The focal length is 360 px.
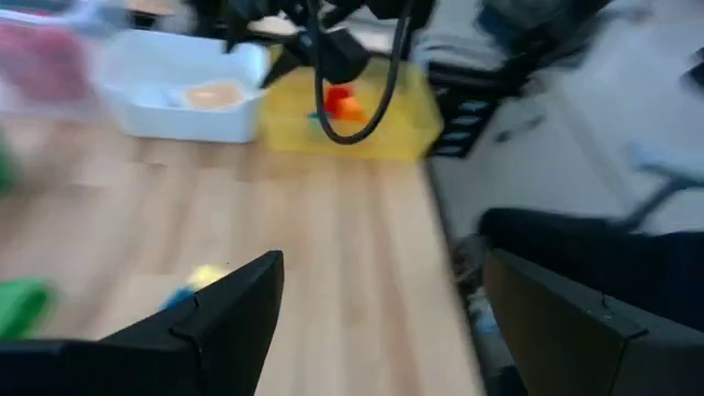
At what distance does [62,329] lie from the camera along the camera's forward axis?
31.7 centimetres

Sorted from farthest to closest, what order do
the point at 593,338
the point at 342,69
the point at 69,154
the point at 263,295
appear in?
the point at 69,154 → the point at 342,69 → the point at 263,295 → the point at 593,338

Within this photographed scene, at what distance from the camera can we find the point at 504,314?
0.095m

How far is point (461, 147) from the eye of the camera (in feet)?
2.735

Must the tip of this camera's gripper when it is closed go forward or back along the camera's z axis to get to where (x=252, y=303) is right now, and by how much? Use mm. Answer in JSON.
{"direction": "back", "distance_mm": 28}

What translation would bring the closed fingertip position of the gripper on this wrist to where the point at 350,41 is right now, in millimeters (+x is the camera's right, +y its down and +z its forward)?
(-14, -170, 225)

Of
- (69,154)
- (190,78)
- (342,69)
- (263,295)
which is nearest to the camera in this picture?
(263,295)

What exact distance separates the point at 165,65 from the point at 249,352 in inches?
22.35

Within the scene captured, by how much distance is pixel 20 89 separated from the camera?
1.412 ft

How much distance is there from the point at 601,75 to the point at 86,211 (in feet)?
12.348

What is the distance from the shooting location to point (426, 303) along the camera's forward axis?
0.410 m

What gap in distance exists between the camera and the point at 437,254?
458 mm

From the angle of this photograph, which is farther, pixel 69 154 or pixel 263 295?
pixel 69 154

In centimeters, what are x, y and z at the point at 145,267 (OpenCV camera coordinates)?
(-21.8, 6.9, 36.8)

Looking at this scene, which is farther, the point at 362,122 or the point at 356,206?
the point at 362,122

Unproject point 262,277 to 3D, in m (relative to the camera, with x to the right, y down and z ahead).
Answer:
(-0.023, 0.019, 0.087)

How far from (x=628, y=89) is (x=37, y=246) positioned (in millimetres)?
3857

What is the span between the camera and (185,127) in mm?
473

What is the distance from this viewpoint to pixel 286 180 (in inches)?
18.99

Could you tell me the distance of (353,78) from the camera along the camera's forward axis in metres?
0.337

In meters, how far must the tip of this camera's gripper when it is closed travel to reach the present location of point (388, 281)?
0.319

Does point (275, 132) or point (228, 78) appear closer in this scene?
point (275, 132)

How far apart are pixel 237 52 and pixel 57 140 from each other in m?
0.263

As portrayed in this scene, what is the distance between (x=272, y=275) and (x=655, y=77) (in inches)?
170.04

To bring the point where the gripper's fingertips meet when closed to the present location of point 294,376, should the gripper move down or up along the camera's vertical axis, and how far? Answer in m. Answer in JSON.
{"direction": "down", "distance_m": 0.146}

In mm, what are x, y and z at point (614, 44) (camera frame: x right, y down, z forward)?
(2597, -1570, 3527)

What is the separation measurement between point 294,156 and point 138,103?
0.672 ft
